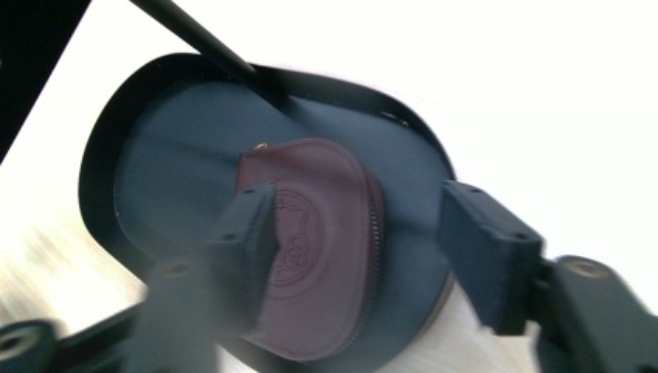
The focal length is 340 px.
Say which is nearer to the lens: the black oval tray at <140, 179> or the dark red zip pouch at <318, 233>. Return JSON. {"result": "dark red zip pouch"}
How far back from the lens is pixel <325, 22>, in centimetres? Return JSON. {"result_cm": 24.1}
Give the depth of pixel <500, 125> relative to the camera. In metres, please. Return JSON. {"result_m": 0.172}
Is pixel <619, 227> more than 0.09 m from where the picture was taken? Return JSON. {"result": true}
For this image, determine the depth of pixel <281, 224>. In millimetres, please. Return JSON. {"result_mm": 175}
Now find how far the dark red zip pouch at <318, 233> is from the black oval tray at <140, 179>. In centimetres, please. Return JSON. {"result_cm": 19.2}
